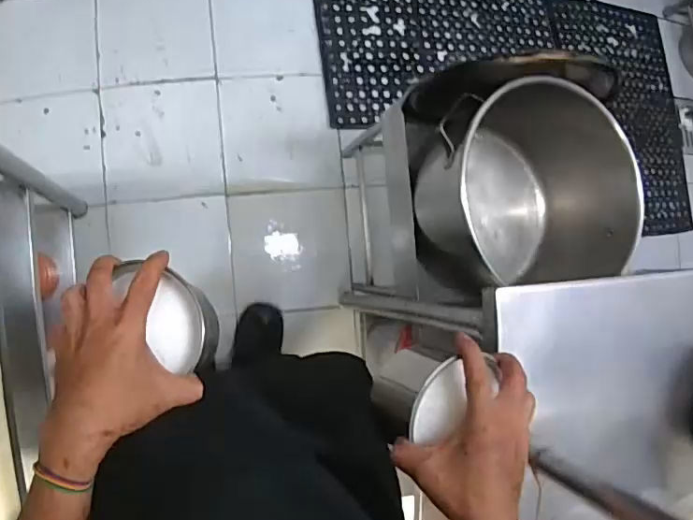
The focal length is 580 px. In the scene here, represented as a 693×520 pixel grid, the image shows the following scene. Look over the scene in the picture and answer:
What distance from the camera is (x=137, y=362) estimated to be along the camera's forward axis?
41.0 centimetres

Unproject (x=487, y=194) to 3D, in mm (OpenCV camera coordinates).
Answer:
(286, -131, 1131)

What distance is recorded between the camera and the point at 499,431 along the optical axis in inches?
17.41

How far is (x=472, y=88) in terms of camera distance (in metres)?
0.860

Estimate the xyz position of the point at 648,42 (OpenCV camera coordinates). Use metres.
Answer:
(1.070, -0.731, 1.680)

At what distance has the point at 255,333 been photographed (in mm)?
1335

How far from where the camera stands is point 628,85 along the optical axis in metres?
1.639

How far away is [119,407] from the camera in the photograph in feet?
1.268

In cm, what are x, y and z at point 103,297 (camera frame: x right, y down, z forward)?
(-19.0, 2.9, 42.5)

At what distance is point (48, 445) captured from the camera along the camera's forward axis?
35.4 centimetres

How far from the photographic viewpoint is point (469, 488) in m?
0.424

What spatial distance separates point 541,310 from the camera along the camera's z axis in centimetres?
62.0
